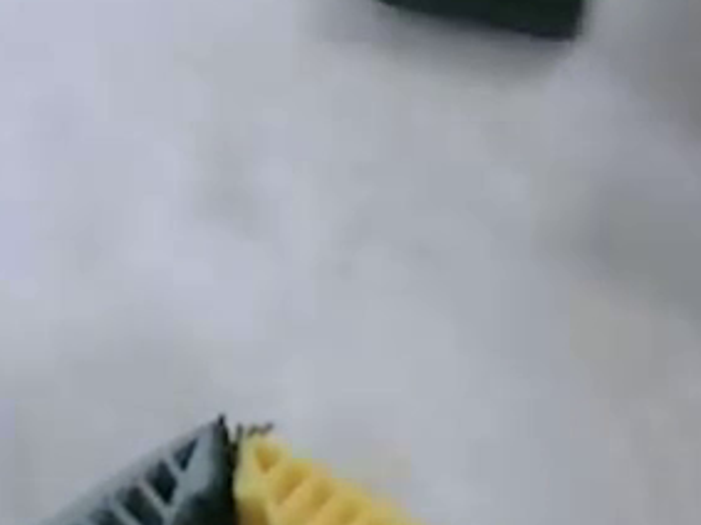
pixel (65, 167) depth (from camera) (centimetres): 16.9
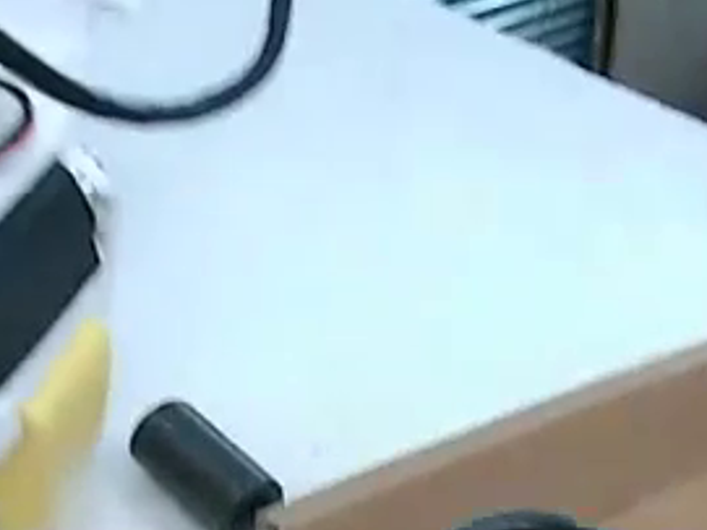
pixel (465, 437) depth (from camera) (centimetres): 28.2
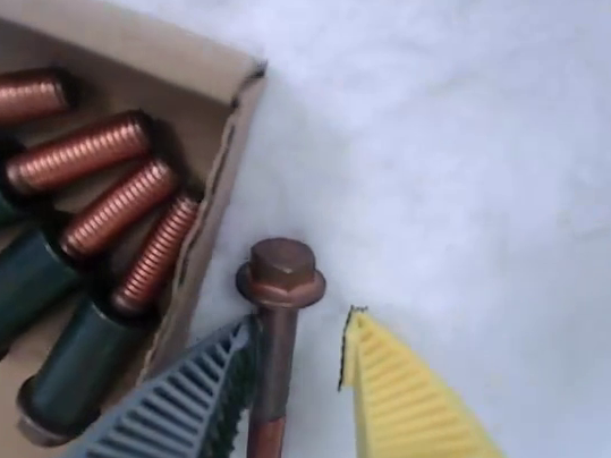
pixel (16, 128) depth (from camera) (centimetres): 13.6
